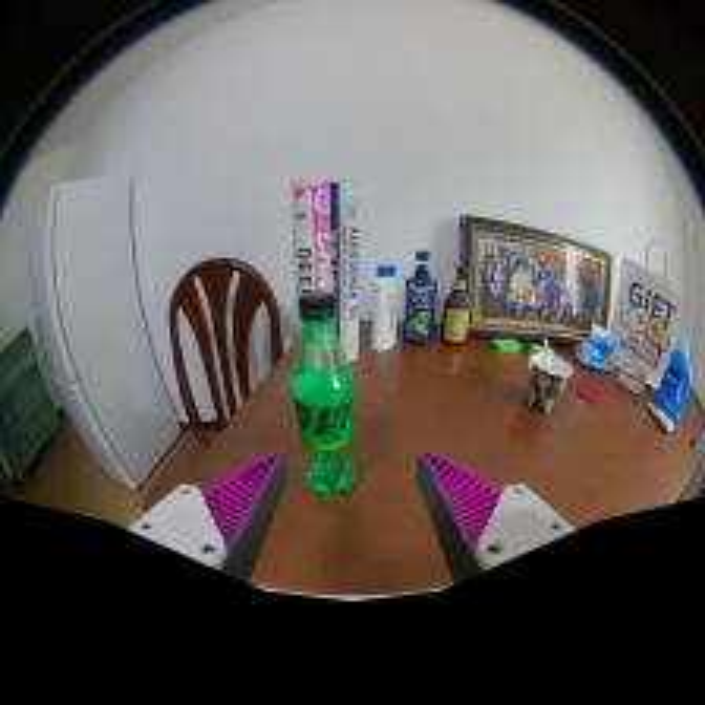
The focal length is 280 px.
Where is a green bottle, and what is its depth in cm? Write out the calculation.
Position in the image: (322, 379)
Edges: (293, 398), (352, 390)
Size in the image = sqrt((352 - 293)^2 + (398 - 390)^2) = 60 px
True size: about 5.5 cm
Depth = focal length * true size / size in the image = 280 * 5.5 / 60 = 25.7 cm
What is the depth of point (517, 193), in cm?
62.9
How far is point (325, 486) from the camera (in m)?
0.306
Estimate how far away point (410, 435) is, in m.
0.420
